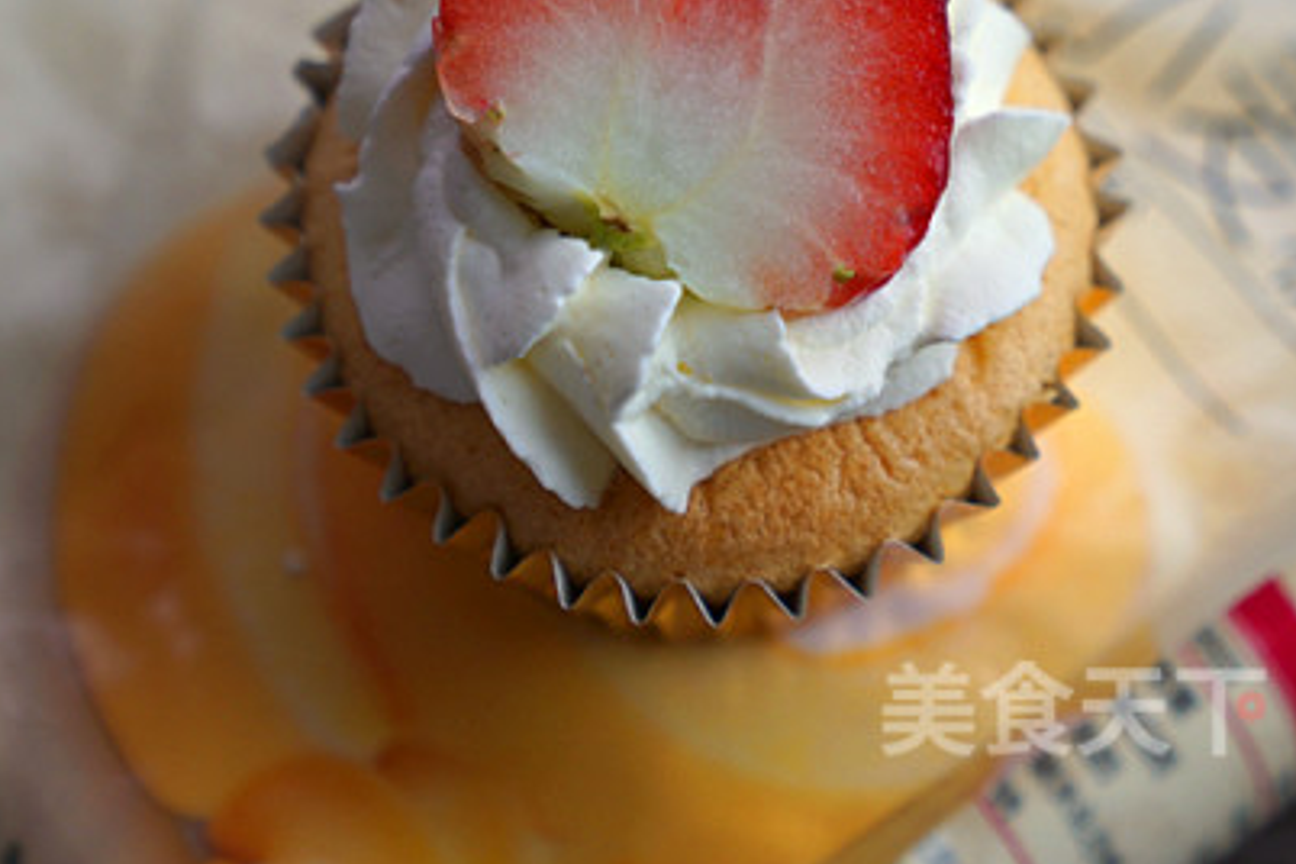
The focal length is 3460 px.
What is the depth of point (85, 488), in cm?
28.8
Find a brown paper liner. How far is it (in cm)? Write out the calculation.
Position in the image: (610, 581)
Endpoints: (288, 336), (997, 498)
Apparent span = √((997 - 288)² + (498 - 336)²) = 727 px
Actual span ≈ 5.6 cm
Distance from the camera = focal length · actual span / apparent span = 3460 · 5.6 / 727 = 26.7 cm
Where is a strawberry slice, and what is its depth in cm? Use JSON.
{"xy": [720, 20], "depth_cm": 24.8}
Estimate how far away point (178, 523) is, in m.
0.287
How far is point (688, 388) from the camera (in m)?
0.250
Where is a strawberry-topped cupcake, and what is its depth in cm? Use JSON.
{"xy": [691, 195], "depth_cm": 24.9}
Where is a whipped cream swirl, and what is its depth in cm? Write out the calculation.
Position in the image: (620, 324)
Endpoints: (343, 214), (1033, 291)
Apparent span = √((1033 - 343)² + (291 - 214)²) = 694 px
Actual span ≈ 5.1 cm
Distance from the camera = focal length · actual span / apparent span = 3460 · 5.1 / 694 = 25.4 cm
